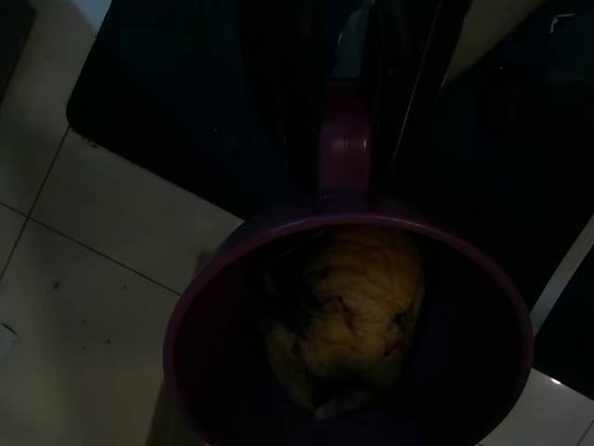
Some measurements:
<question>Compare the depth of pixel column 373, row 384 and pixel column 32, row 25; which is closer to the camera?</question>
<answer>Pixel column 373, row 384</answer>
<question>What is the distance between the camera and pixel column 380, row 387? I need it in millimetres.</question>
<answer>Roughly 124 millimeters</answer>
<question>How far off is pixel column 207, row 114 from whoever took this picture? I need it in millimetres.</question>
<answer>Roughly 574 millimeters</answer>
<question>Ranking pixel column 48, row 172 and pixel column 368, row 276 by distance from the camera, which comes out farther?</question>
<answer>Pixel column 48, row 172</answer>
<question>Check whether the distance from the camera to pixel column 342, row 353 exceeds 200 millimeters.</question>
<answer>No</answer>
